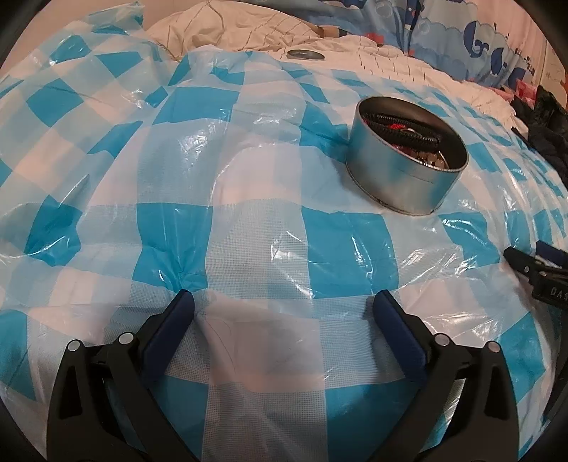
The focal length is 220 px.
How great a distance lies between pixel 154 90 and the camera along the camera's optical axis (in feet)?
0.657

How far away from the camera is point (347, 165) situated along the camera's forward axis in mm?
165

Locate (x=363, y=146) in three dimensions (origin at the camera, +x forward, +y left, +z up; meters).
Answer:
(0.137, -0.057, 0.059)

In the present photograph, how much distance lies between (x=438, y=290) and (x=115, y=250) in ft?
0.665

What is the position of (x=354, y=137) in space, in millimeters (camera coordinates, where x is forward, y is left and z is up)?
(148, -55, 71)

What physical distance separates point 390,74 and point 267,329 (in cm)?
67.5

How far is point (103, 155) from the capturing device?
129 millimetres

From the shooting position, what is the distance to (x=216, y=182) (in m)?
0.131

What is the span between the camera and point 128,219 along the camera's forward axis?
0.368 feet

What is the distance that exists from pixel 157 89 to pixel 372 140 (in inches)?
10.32

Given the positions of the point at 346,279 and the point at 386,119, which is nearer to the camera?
the point at 346,279

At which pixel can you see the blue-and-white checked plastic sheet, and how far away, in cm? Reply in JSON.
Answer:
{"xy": [249, 220], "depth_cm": 12.2}

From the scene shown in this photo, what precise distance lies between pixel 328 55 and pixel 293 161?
575mm

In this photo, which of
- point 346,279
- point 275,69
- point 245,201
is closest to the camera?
point 346,279

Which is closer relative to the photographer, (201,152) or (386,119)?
(201,152)

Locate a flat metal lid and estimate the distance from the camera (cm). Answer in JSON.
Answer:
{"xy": [305, 54], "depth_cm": 45.3}

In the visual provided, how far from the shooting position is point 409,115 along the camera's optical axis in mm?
160

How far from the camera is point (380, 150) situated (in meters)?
0.123

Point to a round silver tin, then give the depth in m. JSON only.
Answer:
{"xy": [404, 170], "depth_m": 0.118}

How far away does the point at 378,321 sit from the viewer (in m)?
0.089
